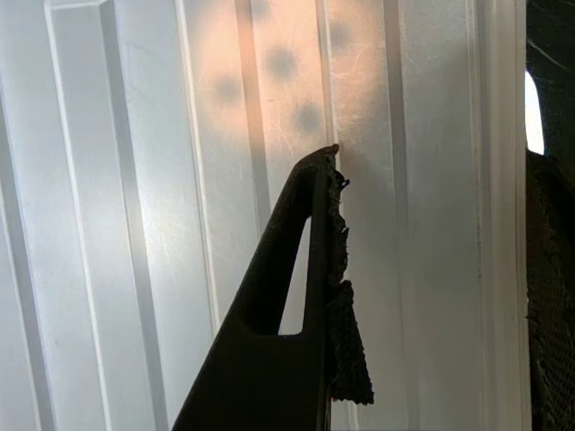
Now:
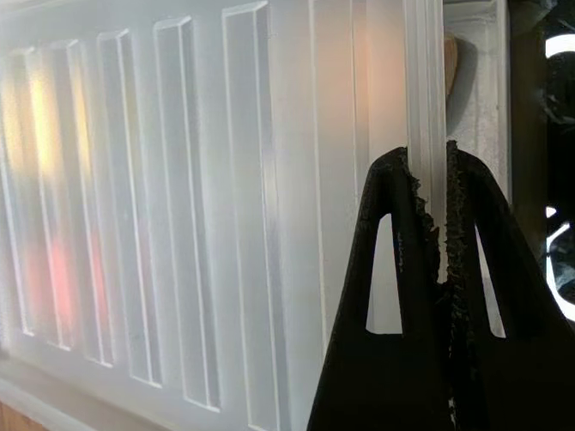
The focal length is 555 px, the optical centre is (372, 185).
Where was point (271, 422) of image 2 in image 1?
out of view
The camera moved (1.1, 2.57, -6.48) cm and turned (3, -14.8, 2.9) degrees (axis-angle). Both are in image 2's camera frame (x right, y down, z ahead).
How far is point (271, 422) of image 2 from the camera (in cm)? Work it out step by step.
Same point in image 1: out of view, so can't triangulate
Depth ~ 19.5 cm
